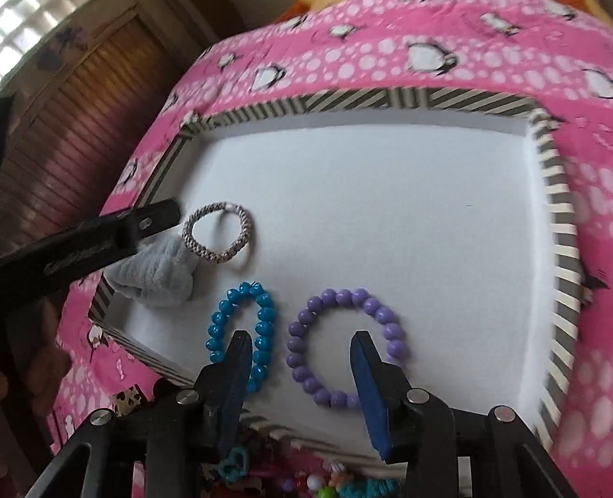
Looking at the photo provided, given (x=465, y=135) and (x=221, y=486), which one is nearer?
(x=221, y=486)

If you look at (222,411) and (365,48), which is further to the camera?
(365,48)

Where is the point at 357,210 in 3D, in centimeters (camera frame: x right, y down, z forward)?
(3.3, -2.6, 19.4)

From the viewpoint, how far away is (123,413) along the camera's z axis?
163 mm

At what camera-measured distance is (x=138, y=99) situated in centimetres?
49.0

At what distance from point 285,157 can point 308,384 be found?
0.18m

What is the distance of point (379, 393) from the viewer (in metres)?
0.08

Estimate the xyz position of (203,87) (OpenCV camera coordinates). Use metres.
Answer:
(-0.147, -0.236, 0.369)

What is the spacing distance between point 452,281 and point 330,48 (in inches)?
11.50

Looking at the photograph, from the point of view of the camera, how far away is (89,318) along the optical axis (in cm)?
20.6

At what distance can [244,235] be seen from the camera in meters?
0.21

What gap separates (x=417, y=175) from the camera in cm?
18.9

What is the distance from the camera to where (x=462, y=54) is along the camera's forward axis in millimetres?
218

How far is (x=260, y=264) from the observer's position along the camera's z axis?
0.20 meters

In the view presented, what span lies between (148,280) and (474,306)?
0.21 m

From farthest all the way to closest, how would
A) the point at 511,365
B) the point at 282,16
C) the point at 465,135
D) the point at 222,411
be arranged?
the point at 282,16 > the point at 465,135 > the point at 511,365 > the point at 222,411

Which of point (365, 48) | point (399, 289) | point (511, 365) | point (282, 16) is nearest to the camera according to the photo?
point (511, 365)

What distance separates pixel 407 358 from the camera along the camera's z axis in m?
0.14

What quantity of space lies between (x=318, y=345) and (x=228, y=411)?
93 millimetres

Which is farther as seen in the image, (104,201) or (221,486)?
(104,201)

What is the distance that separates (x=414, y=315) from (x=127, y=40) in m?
0.68

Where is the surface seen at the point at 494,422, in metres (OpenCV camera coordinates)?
(0.053, 0.047, 0.059)

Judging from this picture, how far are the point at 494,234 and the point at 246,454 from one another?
0.19 meters
